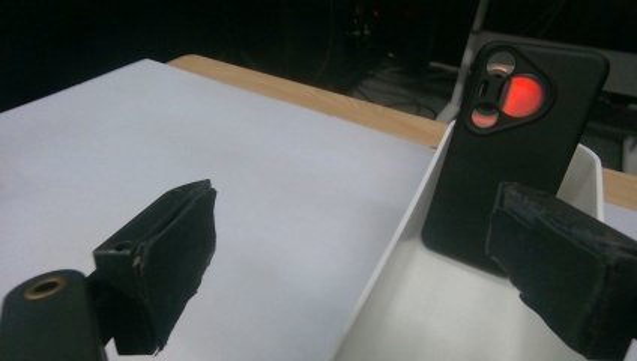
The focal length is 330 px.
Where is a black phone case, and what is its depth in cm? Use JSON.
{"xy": [519, 151], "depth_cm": 22.8}
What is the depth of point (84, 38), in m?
1.10
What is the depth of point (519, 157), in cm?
22.9
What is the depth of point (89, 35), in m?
1.11
